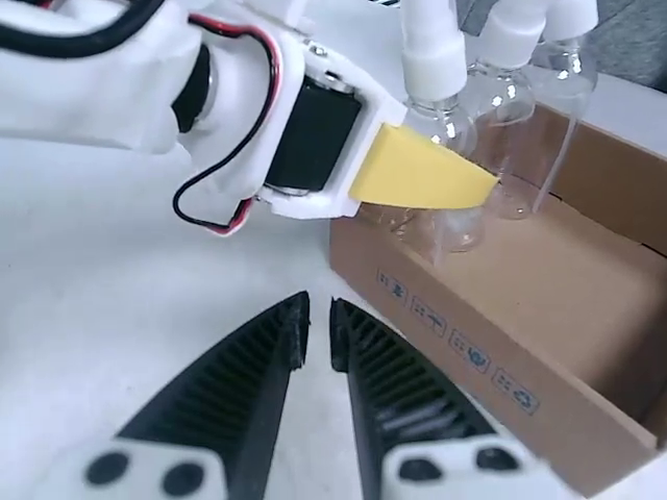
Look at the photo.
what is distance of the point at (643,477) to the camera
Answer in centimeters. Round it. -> The camera is 18 cm from the point at (643,477).
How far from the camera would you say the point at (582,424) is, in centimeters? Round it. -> 15 cm from the camera.
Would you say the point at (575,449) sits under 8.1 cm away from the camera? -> nope
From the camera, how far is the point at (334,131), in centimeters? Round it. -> Depth: 13 cm.
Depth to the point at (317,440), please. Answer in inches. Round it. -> Around 7 in.
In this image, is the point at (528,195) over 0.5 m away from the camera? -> nope
